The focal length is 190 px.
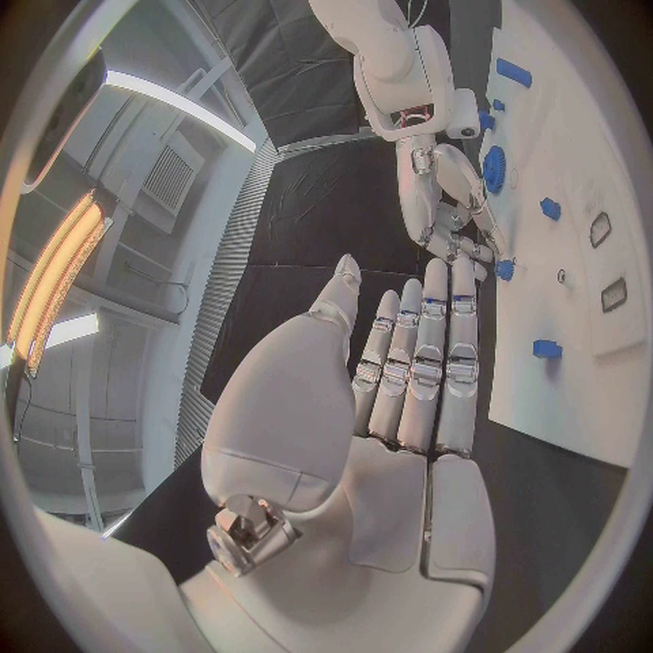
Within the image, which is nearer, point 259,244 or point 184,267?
point 259,244

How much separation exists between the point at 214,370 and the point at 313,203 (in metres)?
1.034

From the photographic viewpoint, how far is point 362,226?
80.5 cm

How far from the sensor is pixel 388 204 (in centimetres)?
77.0

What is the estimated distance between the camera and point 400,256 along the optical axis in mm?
718

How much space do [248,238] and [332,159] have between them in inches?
27.80

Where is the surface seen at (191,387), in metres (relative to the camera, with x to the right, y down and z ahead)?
(-1.102, 0.368, 1.193)

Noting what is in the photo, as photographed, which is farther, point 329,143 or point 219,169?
point 219,169

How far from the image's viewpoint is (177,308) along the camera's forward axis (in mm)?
1439

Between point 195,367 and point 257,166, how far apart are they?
4.851ft

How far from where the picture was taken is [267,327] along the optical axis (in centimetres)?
92.4

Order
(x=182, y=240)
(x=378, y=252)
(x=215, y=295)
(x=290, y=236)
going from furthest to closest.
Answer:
(x=182, y=240) > (x=215, y=295) > (x=290, y=236) > (x=378, y=252)

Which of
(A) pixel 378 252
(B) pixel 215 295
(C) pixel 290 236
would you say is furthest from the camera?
(B) pixel 215 295

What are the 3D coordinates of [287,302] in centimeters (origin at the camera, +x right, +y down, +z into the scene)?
(-20.9, -10.8, 90.0)

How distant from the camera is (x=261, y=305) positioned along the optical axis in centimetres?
96.8

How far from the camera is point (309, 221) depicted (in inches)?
36.76

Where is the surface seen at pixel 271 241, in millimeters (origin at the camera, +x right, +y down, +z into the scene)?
(-352, -428, 1032)

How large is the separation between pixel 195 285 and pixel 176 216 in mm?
890

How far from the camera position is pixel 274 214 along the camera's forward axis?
1.066 m

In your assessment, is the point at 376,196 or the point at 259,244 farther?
the point at 259,244

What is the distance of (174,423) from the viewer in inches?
49.74

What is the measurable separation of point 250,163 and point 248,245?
898 mm

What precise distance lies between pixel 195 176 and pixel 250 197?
1114 mm
